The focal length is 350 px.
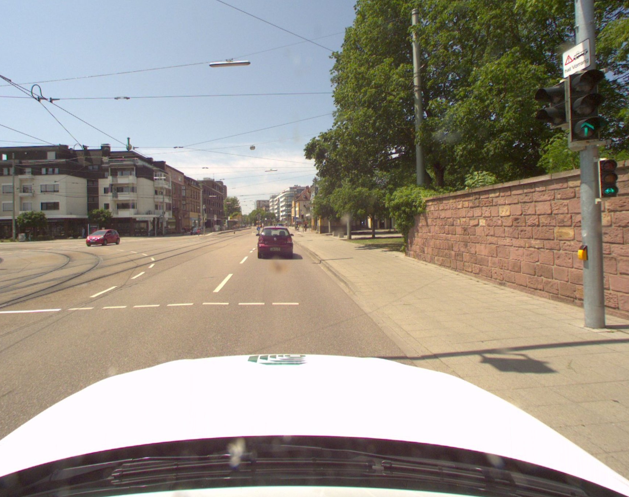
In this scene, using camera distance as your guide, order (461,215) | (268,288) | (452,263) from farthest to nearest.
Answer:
1. (452,263)
2. (461,215)
3. (268,288)

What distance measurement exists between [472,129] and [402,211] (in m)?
3.36

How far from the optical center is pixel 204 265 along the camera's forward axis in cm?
1357

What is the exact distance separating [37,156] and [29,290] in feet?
196

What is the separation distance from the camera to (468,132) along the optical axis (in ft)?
39.9

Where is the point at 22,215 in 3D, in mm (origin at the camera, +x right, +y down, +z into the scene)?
(-41272, -4443, 45128)

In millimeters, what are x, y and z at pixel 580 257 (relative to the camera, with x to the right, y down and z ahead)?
(3375, 80, 5055)

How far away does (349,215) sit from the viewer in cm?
3147

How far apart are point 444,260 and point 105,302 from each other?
28.8ft

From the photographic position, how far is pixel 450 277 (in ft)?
30.2

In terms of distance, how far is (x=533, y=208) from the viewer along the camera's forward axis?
6963 millimetres

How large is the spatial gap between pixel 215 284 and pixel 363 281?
373 centimetres

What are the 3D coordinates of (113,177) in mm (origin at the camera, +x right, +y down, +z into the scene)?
(-33791, -11698, 55000)

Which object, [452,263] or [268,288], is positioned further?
[452,263]

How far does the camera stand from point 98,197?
5662cm

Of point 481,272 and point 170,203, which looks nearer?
point 481,272

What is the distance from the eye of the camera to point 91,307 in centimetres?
668

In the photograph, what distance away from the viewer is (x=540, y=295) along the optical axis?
692cm

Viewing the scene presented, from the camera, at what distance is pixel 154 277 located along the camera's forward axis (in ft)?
35.0

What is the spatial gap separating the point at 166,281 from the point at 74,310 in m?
3.42

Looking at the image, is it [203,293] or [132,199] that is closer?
[203,293]

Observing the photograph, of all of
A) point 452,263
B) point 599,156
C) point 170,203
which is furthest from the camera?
point 170,203

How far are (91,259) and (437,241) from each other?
17053 millimetres
